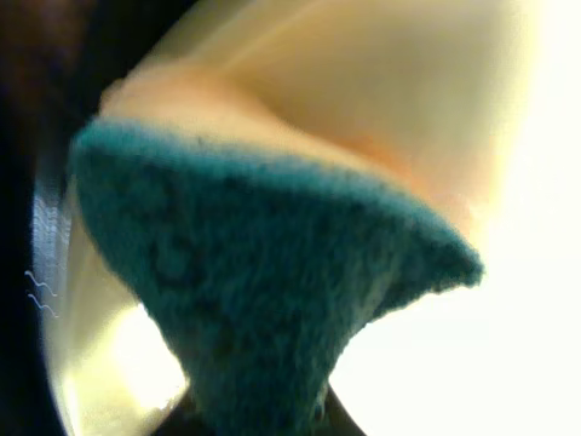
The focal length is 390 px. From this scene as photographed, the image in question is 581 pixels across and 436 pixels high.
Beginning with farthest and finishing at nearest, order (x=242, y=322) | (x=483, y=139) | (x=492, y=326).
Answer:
1. (x=492, y=326)
2. (x=483, y=139)
3. (x=242, y=322)

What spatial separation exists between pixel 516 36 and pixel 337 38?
34 mm

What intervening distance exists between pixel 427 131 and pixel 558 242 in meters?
0.050

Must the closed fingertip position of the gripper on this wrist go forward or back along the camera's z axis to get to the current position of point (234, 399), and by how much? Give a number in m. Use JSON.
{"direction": "back", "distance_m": 0.030}

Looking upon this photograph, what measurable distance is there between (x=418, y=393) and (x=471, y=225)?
0.056 meters

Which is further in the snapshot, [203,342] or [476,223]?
[476,223]

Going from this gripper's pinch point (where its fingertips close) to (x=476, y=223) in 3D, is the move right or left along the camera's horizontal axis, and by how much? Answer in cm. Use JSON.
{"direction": "right", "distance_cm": 5.3}

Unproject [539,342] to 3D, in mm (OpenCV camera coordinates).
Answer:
(71, 35, 117)

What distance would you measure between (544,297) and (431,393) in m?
0.042

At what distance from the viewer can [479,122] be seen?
8.5 cm

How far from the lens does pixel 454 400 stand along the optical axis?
0.124m

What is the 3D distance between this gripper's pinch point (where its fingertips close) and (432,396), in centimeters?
6.2

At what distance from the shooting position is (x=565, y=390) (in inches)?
4.83

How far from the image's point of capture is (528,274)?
0.354 feet

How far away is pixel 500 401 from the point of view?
125 millimetres

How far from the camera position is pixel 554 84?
8.2cm

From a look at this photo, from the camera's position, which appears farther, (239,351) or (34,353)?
(34,353)

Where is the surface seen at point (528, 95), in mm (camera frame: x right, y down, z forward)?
(48, -25, 83)

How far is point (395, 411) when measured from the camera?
12.2cm

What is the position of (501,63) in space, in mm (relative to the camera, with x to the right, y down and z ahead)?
(41, -30, 79)

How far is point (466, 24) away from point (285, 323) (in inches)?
2.51

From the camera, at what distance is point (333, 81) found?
77 mm

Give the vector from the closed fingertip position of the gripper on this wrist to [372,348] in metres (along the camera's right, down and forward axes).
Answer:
(0.031, 0.003, 0.018)

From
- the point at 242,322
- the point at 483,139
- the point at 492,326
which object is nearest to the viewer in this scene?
the point at 242,322

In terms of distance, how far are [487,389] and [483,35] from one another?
100mm

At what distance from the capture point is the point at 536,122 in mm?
86

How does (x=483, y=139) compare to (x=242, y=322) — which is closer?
(x=242, y=322)
